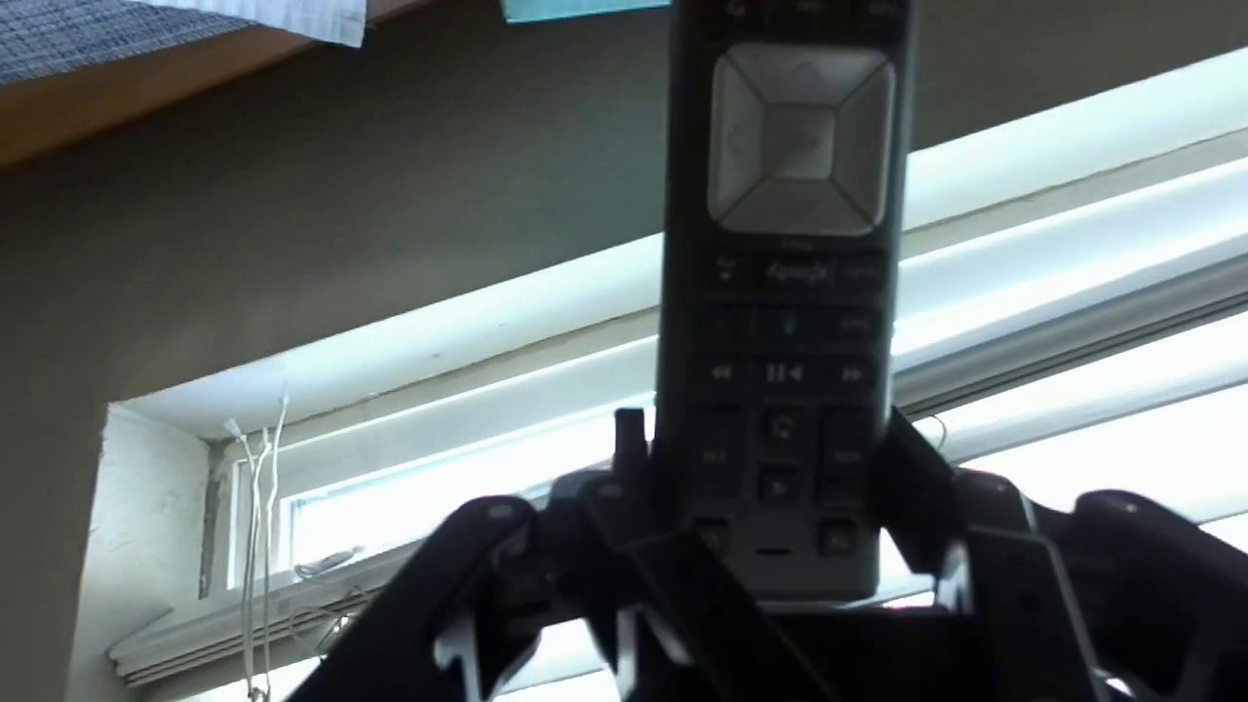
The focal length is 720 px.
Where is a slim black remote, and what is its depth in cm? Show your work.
Pixel: (791, 66)
Endpoints: (662, 293), (893, 303)
Span in the image = √((893 − 662)² + (303 − 293)²) = 231 px
Actual span ≈ 4.4 cm
Distance from the camera = focal length × actual span ÷ span in the image = 720 × 4.4 ÷ 231 = 13.7 cm
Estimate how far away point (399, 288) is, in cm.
39.4
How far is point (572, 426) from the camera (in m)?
0.433
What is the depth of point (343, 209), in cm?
42.2
